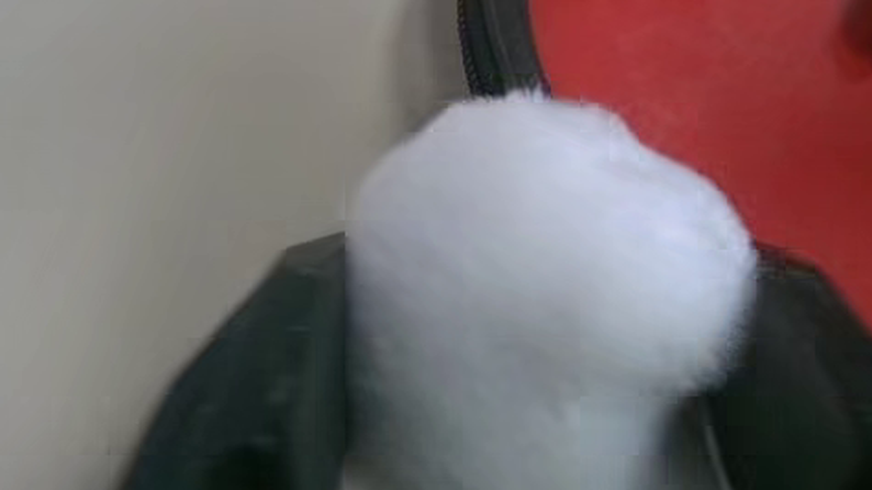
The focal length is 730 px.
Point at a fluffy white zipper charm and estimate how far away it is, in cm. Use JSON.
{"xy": [549, 278], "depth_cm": 7.5}
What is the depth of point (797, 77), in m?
0.13
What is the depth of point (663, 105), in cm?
12.6
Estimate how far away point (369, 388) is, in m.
0.08
